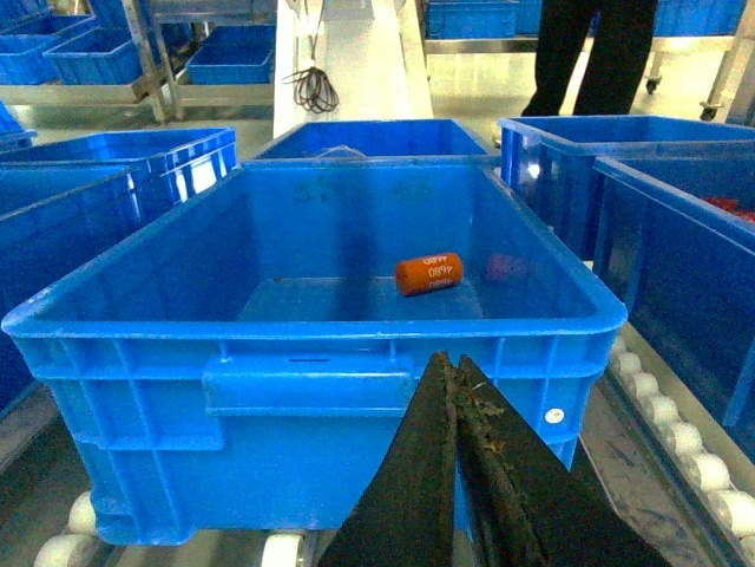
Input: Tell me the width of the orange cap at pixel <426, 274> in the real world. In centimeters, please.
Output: Approximately 4.4 centimeters.
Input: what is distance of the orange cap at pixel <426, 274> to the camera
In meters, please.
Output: The orange cap at pixel <426, 274> sits about 0.600 meters away.
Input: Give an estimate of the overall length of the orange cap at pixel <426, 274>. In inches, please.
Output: I make the orange cap at pixel <426, 274> about 3.5 inches.
